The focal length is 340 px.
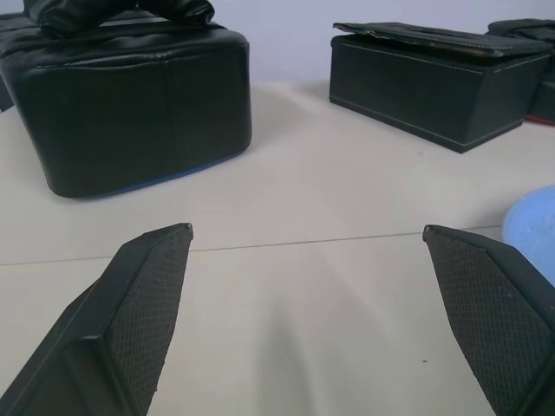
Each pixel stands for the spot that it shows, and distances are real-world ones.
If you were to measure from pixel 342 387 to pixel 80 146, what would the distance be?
0.232m

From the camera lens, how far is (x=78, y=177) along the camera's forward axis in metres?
0.257

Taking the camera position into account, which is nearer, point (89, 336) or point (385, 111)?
point (89, 336)

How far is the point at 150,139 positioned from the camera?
267mm

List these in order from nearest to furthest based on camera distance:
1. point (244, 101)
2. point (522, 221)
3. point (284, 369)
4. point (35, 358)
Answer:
1. point (35, 358)
2. point (284, 369)
3. point (522, 221)
4. point (244, 101)

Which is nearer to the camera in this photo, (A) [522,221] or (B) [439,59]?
(A) [522,221]

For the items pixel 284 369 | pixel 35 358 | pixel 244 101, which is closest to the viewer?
pixel 35 358

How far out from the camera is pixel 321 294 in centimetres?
18.8

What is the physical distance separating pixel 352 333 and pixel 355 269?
0.144 feet

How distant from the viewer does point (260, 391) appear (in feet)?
0.475

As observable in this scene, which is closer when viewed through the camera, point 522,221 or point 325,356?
point 325,356

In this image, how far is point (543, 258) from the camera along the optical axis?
0.204m

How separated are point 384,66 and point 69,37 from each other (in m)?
0.294

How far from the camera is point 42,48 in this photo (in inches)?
8.73

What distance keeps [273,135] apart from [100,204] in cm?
18.6

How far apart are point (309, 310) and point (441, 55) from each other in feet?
0.917

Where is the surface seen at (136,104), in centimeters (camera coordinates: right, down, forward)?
(-10.2, -7.6, 24.8)

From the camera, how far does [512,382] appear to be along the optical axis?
63 mm

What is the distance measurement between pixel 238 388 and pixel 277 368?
0.062ft

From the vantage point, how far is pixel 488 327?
0.231ft

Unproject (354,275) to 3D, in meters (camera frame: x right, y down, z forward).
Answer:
(0.045, 0.039, 0.198)

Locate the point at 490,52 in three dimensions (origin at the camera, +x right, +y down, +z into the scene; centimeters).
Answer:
(17.9, -13.1, 28.3)

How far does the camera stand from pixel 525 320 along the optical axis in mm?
62
